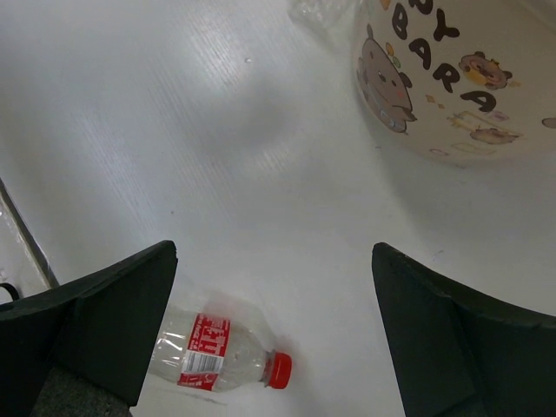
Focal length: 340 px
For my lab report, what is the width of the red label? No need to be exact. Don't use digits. Twenty-nine millimetres
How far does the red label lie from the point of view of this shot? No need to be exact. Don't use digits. Two hundred seventy-four millimetres
